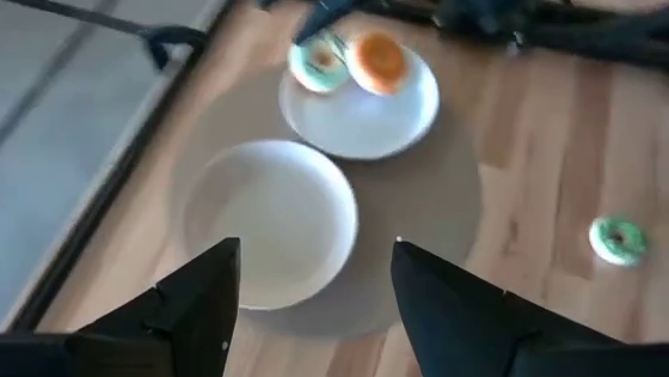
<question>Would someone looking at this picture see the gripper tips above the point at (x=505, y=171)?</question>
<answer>No</answer>
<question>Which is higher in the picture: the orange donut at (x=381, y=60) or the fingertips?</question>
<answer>The orange donut at (x=381, y=60)</answer>
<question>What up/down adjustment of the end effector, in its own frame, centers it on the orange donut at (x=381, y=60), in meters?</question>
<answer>Up: 0.046 m</answer>
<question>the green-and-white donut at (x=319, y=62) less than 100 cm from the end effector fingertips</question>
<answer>Yes</answer>
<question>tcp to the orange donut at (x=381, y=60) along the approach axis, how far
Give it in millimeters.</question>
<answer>About 417 mm</answer>
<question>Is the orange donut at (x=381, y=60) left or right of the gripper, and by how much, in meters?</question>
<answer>Right: 0.104 m</answer>
